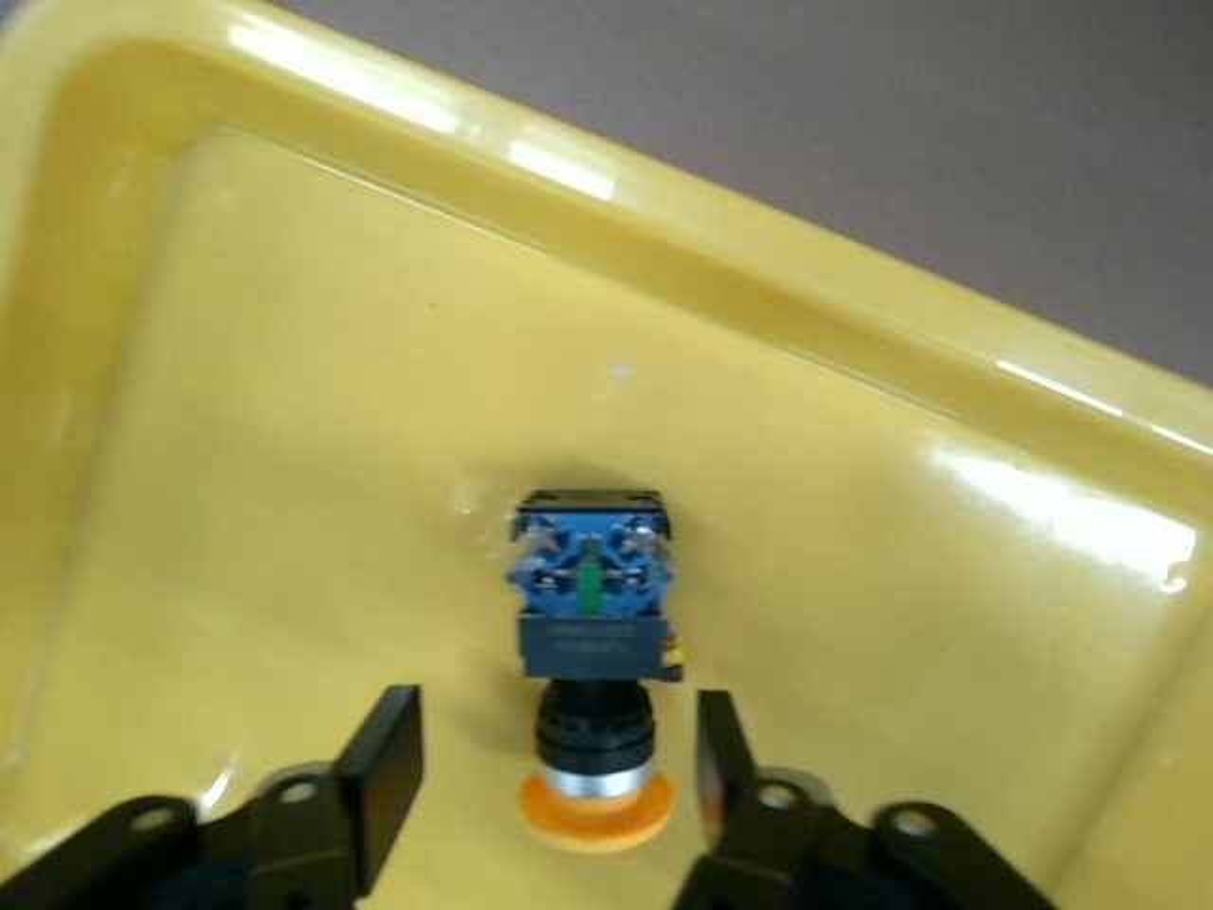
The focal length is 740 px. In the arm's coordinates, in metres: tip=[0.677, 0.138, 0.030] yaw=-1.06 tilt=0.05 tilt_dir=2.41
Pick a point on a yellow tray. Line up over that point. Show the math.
Yellow tray: pixel (283, 342)
Spot straight below the gripper: (566, 709)
Error right in the picture ≈ -0.073 m
Error up in the picture ≈ 0.087 m
Picture right, in the arm's axes = (cos(yaw), sin(yaw)) = (cos(-1.06), sin(-1.06)) = (0.489, -0.872)
Picture up, in the arm's axes = (-sin(yaw), cos(yaw)) = (0.872, 0.489)
Move = error right × picture right + error up × picture up = -0.073 × (0.489, -0.872) + 0.087 × (0.872, 0.489) = (0.040, 0.106) m
Goal = tip + move = (0.677, 0.138) + (0.040, 0.106) = (0.717, 0.244) m
Length of the move = √(0.040² + 0.106²) = 0.113 m
Lined up before the move (within 0.02 m)? 0.113 ≥ 0.02, so no
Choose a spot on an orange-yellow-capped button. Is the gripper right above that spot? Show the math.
Orange-yellow-capped button: pixel (592, 643)
Spot straight below the gripper: (566, 709)
Error right in the picture ≈ 0.006 m
Error up in the picture ≈ 0.017 m
Picture right, in the arm's axes = (cos(yaw), sin(yaw)) = (cos(-1.06), sin(-1.06)) = (0.489, -0.872)
Picture up, in the arm's axes = (-sin(yaw), cos(yaw)) = (0.872, 0.489)
Move = error right × picture right + error up × picture up = 0.006 × (0.489, -0.872) + 0.017 × (0.872, 0.489) = (0.018, 0.003) m
Goal = tip + move = (0.677, 0.138) + (0.018, 0.003) = (0.695, 0.141) m
Length of the move = √(0.018² + 0.003²) = 0.018 m
Lined up (within 0.02 m)? 0.018 < 0.02, so yes
